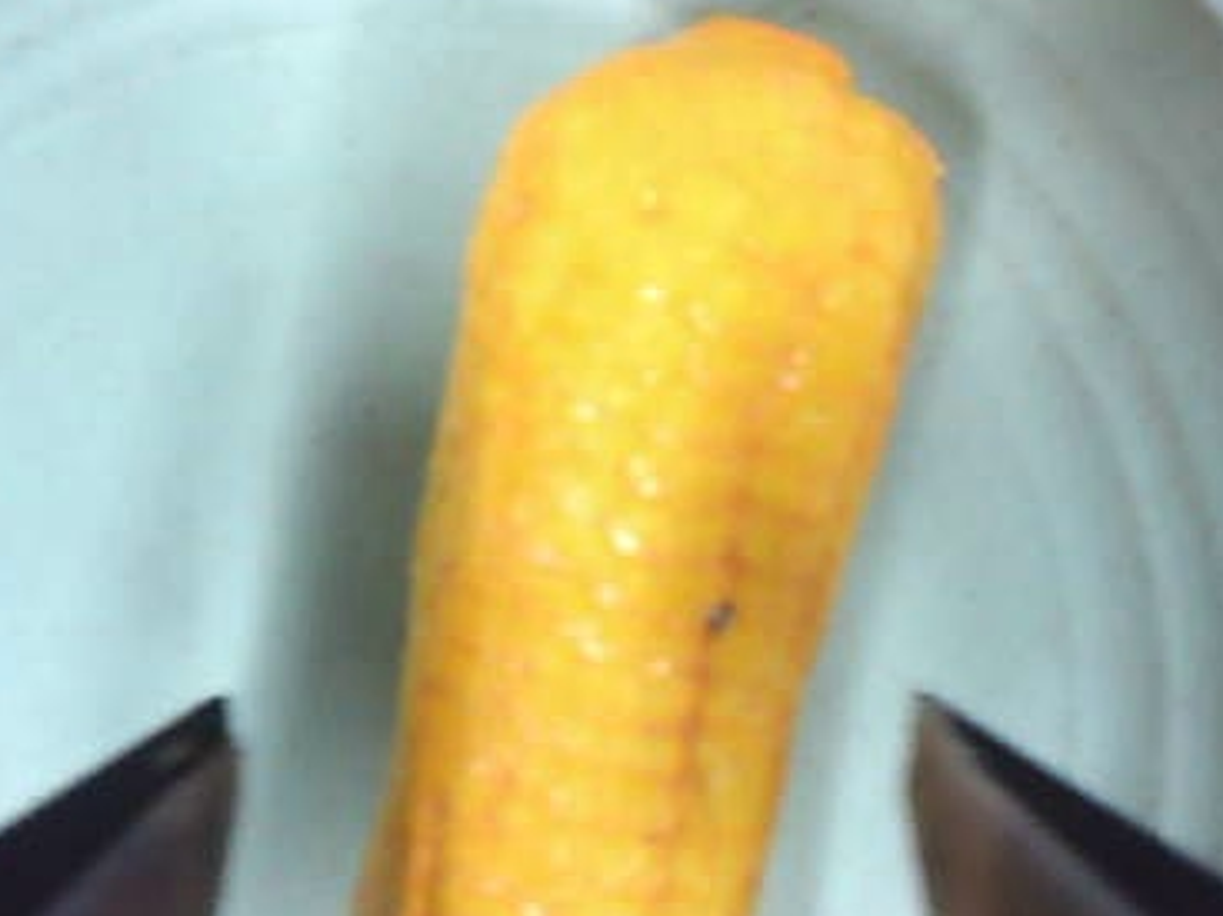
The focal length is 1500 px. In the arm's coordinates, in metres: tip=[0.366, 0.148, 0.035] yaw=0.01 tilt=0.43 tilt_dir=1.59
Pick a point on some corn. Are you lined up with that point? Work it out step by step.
Corn: pixel (701, 258)
Where the gripper would land: (574, 735)
Offset right in the image ≈ 0.009 m
Offset up in the image ≈ 0.040 m
Image right, in the arm's axes = (cos(yaw), sin(yaw)) = (cos(0.01), sin(0.01)) = (1.000, 0.010)
Image up, in the arm's axes = (-sin(yaw), cos(yaw)) = (-0.010, 1.000)
Move = offset right × image right + offset up × image up = 0.009 × (1.000, 0.010) + 0.040 × (-0.010, 1.000) = (0.009, 0.040) m
New position = tip + move = (0.366, 0.148) + (0.009, 0.040) = (0.375, 0.188) m
Length of the move = √(0.009² + 0.040²) = 0.041 m
Lined up (within 0.02 m)? 0.041 ≥ 0.02, so no
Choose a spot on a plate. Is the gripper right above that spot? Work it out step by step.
Plate: pixel (4, 101)
Where the gripper would land: (574, 735)
Offset right in the image ≈ -0.057 m
Offset up in the image ≈ 0.060 m
Image right, in the arm's axes = (cos(yaw), sin(yaw)) = (cos(0.01), sin(0.01)) = (1.000, 0.010)
Image up, in the arm's axes = (-sin(yaw), cos(yaw)) = (-0.010, 1.000)
Move = offset right × image right + offset up × image up = -0.057 × (1.000, 0.010) + 0.060 × (-0.010, 1.000) = (-0.058, 0.059) m
New position = tip + move = (0.366, 0.148) + (-0.058, 0.059) = (0.308, 0.207) m
Length of the move = √((-0.058)² + 0.059²) = 0.083 m
Lined up (within 0.02 m)? 0.083 ≥ 0.02, so no
